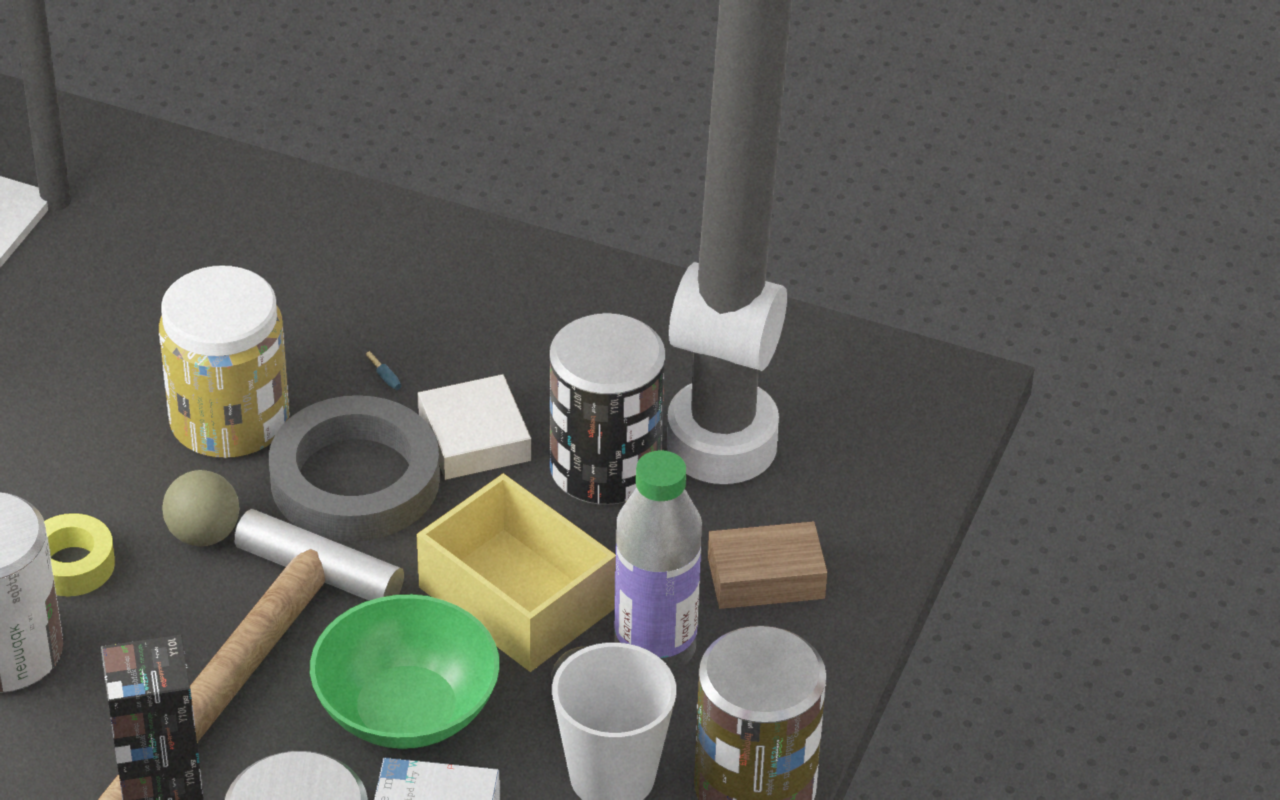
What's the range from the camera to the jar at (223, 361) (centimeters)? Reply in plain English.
214 cm.

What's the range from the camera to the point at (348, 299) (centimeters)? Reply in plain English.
232 cm.

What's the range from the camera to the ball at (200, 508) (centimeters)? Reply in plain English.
212 cm.

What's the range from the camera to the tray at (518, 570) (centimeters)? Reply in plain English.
214 cm.

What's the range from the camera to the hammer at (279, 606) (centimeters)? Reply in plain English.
208 cm.

